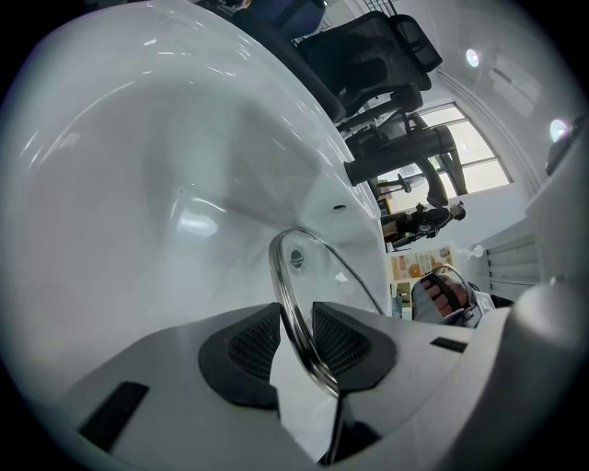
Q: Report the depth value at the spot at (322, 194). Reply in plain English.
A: The depth of the spot at (322, 194) is 18.6 centimetres.
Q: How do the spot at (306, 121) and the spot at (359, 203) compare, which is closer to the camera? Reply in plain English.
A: Between the spot at (306, 121) and the spot at (359, 203), the one closer to the camera is the spot at (306, 121).
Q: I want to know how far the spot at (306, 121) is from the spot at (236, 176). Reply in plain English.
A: Straight-line distance, the spot at (306, 121) to the spot at (236, 176): 9.7 centimetres.
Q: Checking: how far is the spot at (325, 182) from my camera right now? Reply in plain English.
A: The distance between the lens and the spot at (325, 182) is 16.9 centimetres.
